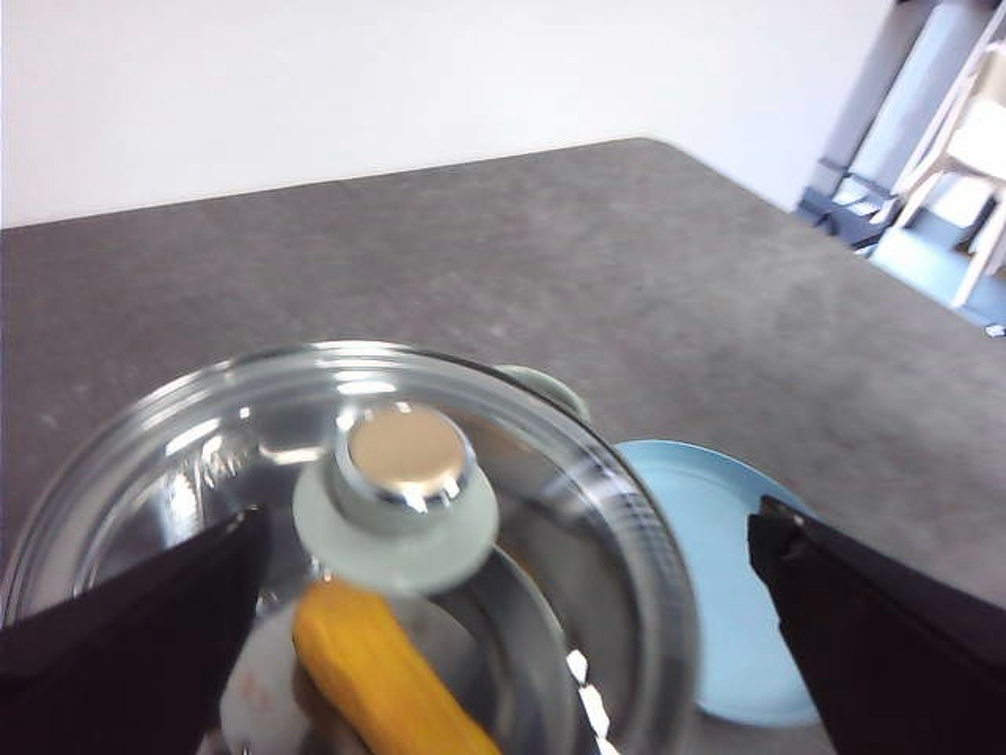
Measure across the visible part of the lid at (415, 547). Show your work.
Real span: about 24.9 cm
Opposite edges: (16, 545), (676, 549)
Span in the image = sqrt((676 - 16)^2 + (549 - 545)^2) = 660 px
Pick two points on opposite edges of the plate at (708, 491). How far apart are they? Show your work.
Real span: about 19.4 cm
Opposite edges: (704, 449), (789, 725)
Span in the image = sqrt((789 - 704)^2 + (725 - 449)^2) = 289 px
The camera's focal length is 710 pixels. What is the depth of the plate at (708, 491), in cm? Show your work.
Distance = focal length * real span / span in the image = 710 * 19.4 / 289 = 47.7 cm
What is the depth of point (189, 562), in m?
0.104
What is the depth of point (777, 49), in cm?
118.2
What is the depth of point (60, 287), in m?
0.552
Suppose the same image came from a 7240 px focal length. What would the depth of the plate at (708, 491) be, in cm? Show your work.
Distance = focal length * real span / span in the image = 7240 * 19.4 / 289 = 486.0 cm
